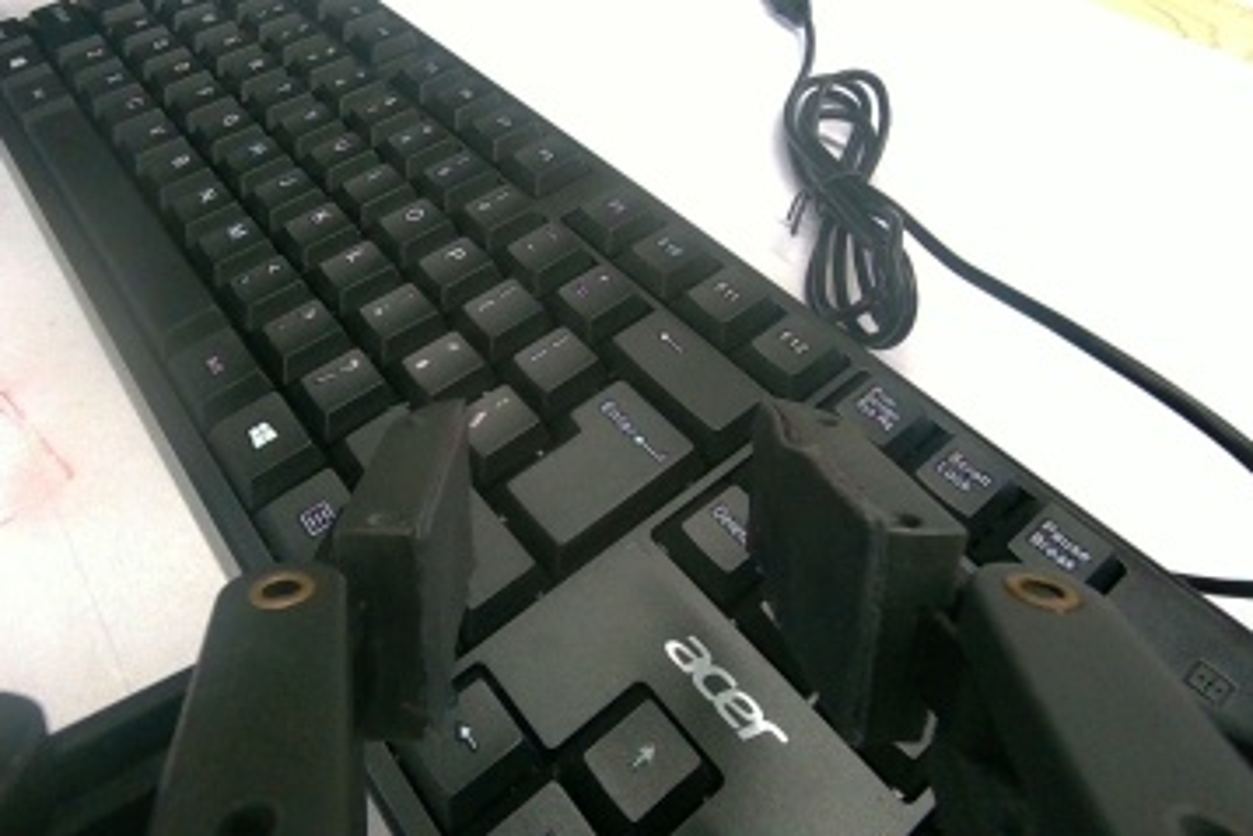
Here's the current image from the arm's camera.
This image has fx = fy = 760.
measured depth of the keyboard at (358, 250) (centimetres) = 18.1
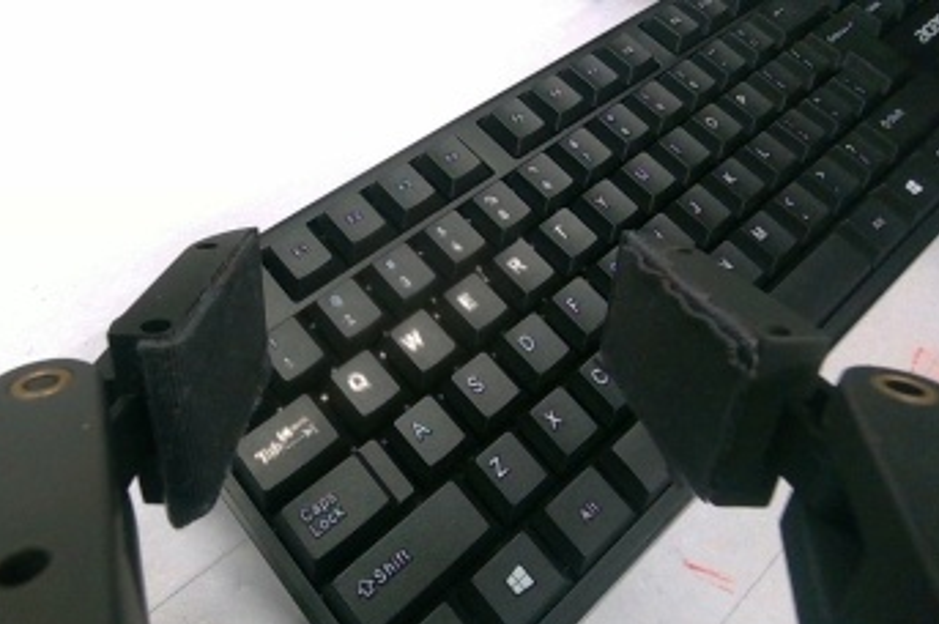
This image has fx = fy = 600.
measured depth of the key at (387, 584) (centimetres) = 12.9
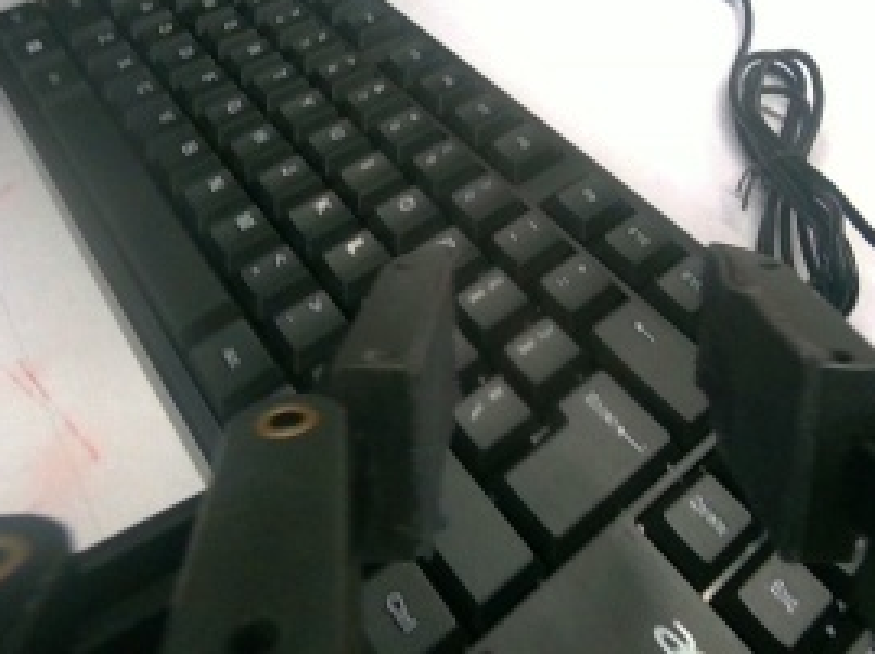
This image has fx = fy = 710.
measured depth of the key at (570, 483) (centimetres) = 14.5
